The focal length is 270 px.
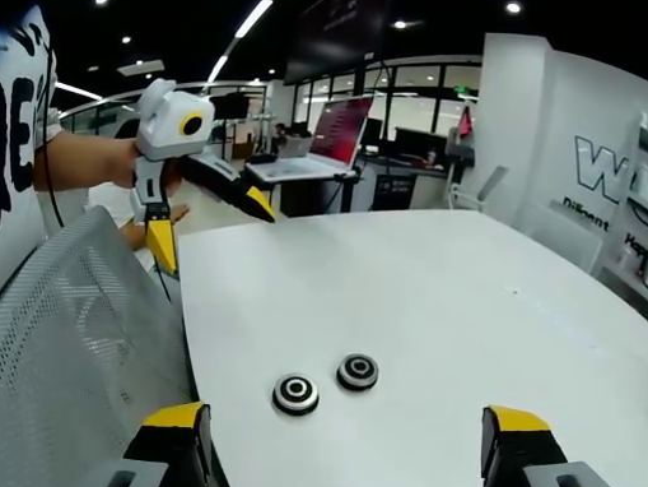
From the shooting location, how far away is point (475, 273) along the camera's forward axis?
52.8 centimetres

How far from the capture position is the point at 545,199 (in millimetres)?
1685

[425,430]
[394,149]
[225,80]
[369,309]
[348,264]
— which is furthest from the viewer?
[225,80]

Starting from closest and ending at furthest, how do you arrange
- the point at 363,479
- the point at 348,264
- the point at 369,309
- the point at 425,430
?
the point at 363,479, the point at 425,430, the point at 369,309, the point at 348,264

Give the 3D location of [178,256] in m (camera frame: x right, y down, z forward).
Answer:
(-0.284, 0.019, 0.474)

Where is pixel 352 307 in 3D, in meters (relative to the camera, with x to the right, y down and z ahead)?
(0.040, 0.093, 0.383)

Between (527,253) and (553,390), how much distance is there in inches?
25.10

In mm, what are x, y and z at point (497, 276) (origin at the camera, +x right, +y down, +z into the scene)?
(401, 66, 531)

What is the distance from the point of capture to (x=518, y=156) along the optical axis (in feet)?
5.689

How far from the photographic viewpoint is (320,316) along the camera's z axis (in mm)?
358

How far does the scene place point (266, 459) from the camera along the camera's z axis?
0.172 m

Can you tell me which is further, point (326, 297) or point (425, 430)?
point (326, 297)

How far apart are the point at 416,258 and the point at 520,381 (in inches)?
13.71

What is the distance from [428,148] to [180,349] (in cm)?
290.7

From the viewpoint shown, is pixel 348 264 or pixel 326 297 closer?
pixel 326 297

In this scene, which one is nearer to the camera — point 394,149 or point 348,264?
point 348,264

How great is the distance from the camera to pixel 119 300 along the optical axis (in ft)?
0.718

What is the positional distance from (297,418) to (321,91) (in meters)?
5.388

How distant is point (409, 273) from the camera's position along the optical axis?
49.5 centimetres

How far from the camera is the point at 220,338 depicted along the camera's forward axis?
30.1 cm

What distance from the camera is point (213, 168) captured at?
26.8 cm

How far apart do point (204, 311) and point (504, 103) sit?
2627 millimetres

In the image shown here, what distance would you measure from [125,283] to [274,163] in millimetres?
691
